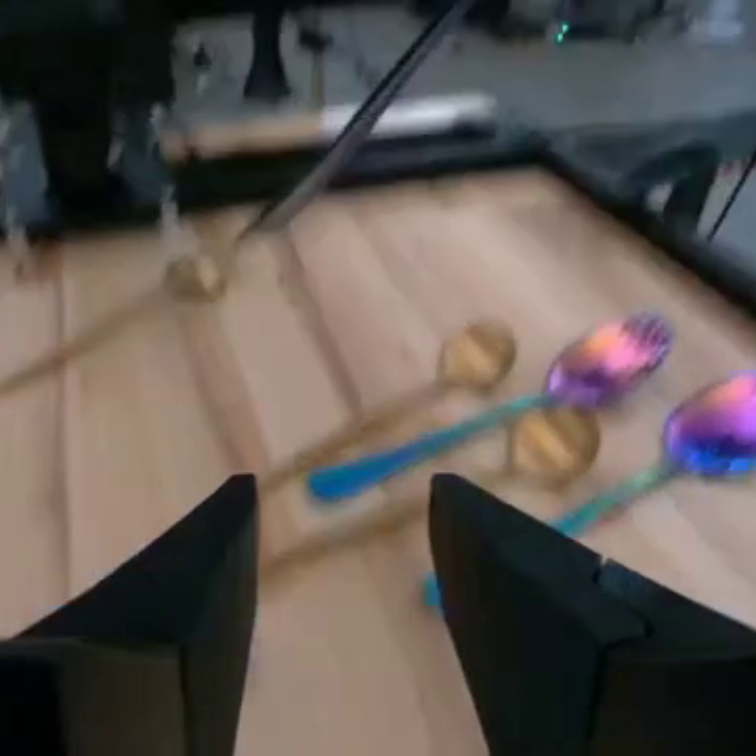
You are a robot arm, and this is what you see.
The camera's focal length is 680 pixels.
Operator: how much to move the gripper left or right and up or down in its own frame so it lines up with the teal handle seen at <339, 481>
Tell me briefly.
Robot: The gripper should go 1.2 cm right and 9.5 cm down.
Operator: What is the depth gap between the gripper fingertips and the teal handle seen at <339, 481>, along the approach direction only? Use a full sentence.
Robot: For the fingertips to be even with the teal handle seen at <339, 481>, the arm must advance 17.6 cm.
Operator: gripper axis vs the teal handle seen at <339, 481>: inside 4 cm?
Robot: no
